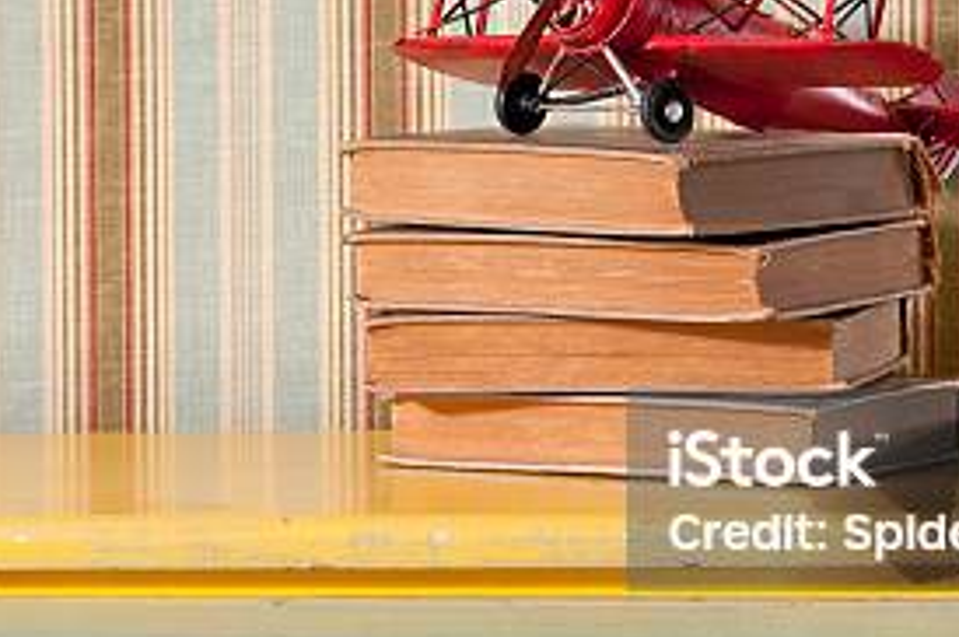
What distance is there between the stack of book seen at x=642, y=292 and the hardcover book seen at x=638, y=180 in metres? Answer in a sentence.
The 3D distance between the stack of book seen at x=642, y=292 and the hardcover book seen at x=638, y=180 comes to 0.05 m.

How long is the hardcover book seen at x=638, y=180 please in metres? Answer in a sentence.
At its longest, the hardcover book seen at x=638, y=180 measures roughly 0.23 m.

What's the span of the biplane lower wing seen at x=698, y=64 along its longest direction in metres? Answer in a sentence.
The longest measurement of the biplane lower wing seen at x=698, y=64 is around 0.22 m.

